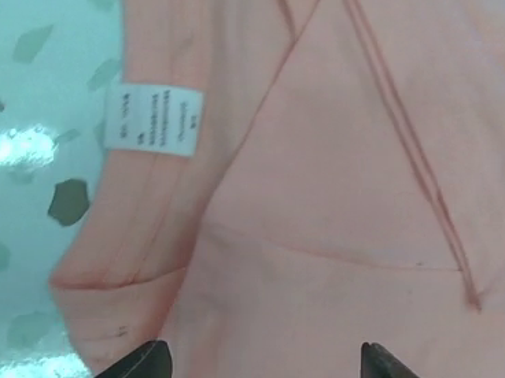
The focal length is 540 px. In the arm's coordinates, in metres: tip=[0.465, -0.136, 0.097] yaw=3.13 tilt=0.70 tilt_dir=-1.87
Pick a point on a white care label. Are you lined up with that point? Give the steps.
White care label: at (151, 117)
Spot straight below the gripper: (224, 287)
Gap right in the image ≈ -0.028 m
Gap up in the image ≈ 0.070 m
Image right, in the arm's axes = (cos(yaw), sin(yaw)) = (cos(3.13), sin(3.13)) = (-1.000, 0.012)
Image up, in the arm's axes = (-sin(yaw), cos(yaw)) = (-0.012, -1.000)
Move = gap right × image right + gap up × image up = -0.028 × (-1.000, 0.012) + 0.070 × (-0.012, -1.000) = (0.027, -0.070) m
Target = tip + move = (0.465, -0.136) + (0.027, -0.070) = (0.492, -0.206) m
Length of the move = √(0.027² + (-0.070)²) = 0.075 m
Lined up (within 0.02 m)? 0.075 ≥ 0.02, so no
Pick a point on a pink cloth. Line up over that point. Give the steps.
Pink cloth: at (463, 122)
Spot straight below the gripper: (224, 287)
Gap right in the image ≈ 0.108 m
Gap up in the image ≈ 0.071 m
Image right, in the arm's axes = (cos(yaw), sin(yaw)) = (cos(3.13), sin(3.13)) = (-1.000, 0.012)
Image up, in the arm's axes = (-sin(yaw), cos(yaw)) = (-0.012, -1.000)
Move = gap right × image right + gap up × image up = 0.108 × (-1.000, 0.012) + 0.071 × (-0.012, -1.000) = (-0.109, -0.070) m
Target = tip + move = (0.465, -0.136) + (-0.109, -0.070) = (0.356, -0.206) m
Length of the move = √((-0.109)² + (-0.070)²) = 0.130 m
Lined up before moving (within 0.02 m)? 0.130 ≥ 0.02, so no
